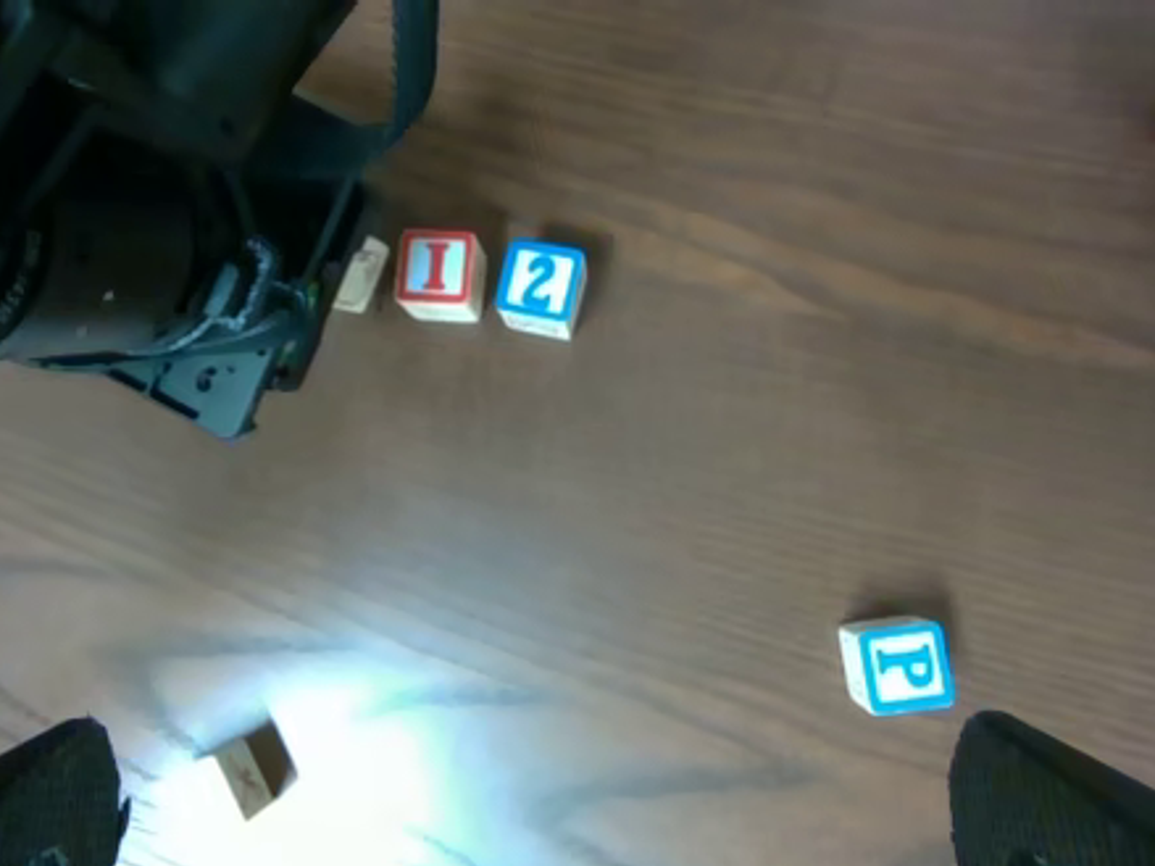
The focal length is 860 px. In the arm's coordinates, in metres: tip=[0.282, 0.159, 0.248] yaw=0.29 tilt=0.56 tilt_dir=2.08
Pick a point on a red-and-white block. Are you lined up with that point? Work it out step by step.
Red-and-white block: pixel (443, 261)
Spot straight below the gripper: (608, 628)
Offset right in the picture: about -0.063 m
Offset up in the picture: about 0.145 m
Picture right, in the arm's axes = (cos(yaw), sin(yaw)) = (cos(0.29), sin(0.29)) = (0.958, 0.286)
Picture up, in the arm's axes = (-sin(yaw), cos(yaw)) = (-0.286, 0.958)
Move = offset right * picture right + offset up * picture up = -0.063 * (0.958, 0.286) + 0.145 * (-0.286, 0.958) = (-0.102, 0.121) m
Target = tip + move = (0.282, 0.159) + (-0.102, 0.121) = (0.180, 0.280) m
Length of the move = sqrt((-0.102)^2 + 0.121^2) = 0.158 m
Lined up (within 0.02 m)? 0.158 >= 0.02, so no
